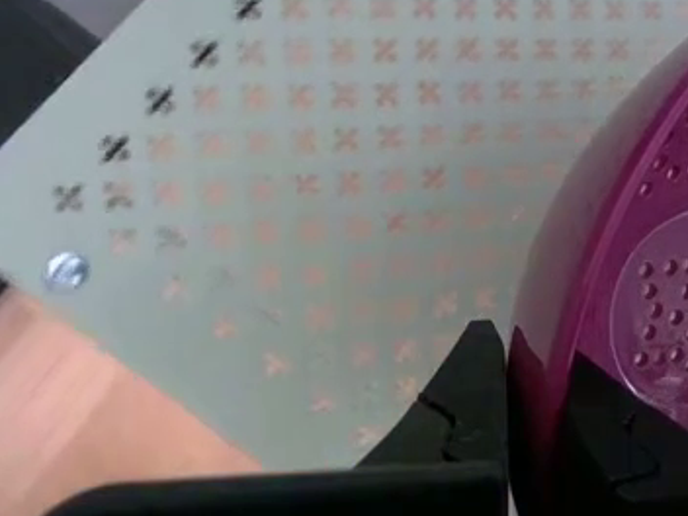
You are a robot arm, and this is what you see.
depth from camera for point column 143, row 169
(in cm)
15.9 centimetres, roughly.

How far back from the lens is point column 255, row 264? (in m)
Somewhere near 0.163 metres.

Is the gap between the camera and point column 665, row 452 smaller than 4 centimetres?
No.

